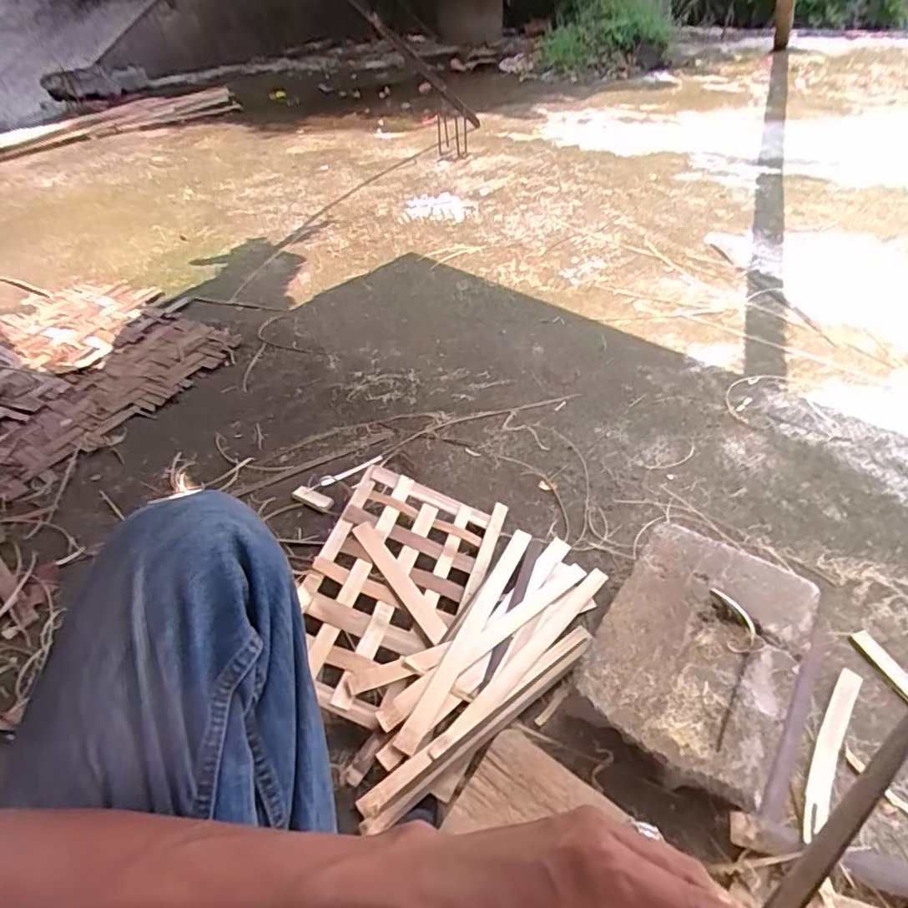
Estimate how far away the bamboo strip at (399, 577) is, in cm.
78.5
